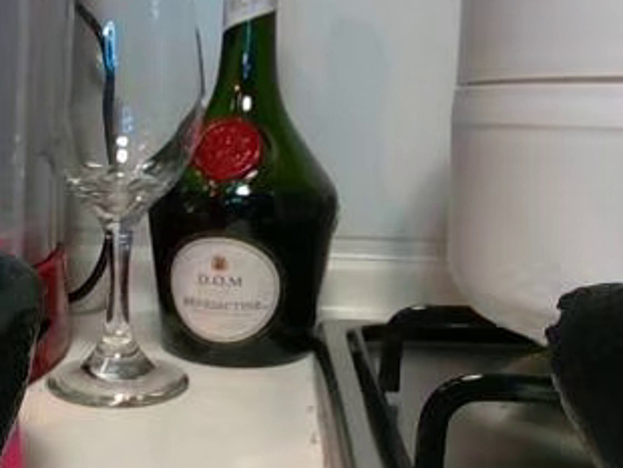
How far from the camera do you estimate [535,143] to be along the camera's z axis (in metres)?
0.297

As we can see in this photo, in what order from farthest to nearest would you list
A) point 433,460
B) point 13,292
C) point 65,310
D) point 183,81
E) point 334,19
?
point 334,19 > point 65,310 > point 183,81 > point 433,460 > point 13,292

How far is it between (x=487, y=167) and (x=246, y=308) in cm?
15.0

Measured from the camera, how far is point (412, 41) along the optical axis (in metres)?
0.516

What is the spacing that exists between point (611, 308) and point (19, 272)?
67 millimetres

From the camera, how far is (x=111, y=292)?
0.385 metres

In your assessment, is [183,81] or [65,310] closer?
[183,81]

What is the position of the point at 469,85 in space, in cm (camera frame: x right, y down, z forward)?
(6.4, -6.2, 34.0)

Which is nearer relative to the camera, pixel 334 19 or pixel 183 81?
pixel 183 81

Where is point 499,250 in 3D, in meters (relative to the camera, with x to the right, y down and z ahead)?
(0.071, 0.006, 0.319)

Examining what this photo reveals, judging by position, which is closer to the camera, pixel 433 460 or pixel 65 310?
pixel 433 460

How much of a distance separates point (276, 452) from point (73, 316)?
8.06 inches

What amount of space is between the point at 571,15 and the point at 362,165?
0.251 meters

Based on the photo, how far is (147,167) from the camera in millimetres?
363

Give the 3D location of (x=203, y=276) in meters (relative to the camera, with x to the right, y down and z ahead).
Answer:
(-0.056, 0.022, 0.409)

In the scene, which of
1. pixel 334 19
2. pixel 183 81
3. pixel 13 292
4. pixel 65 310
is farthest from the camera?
pixel 334 19

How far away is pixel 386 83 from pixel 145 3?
20.6 cm

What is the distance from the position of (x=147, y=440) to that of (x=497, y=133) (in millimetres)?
184

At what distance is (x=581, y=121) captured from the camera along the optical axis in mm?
282

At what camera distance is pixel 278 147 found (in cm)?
42.6

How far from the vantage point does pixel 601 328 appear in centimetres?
9.4

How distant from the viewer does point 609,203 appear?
0.279 m

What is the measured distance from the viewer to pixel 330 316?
52.3 centimetres
